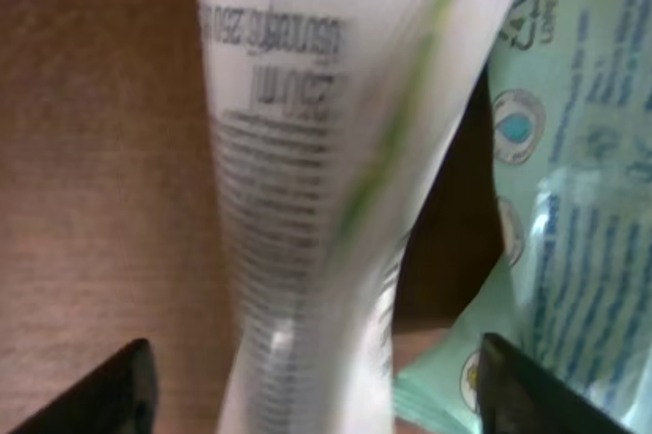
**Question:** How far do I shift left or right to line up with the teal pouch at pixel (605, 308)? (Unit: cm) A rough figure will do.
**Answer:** Approximately 6 centimeters to the right.

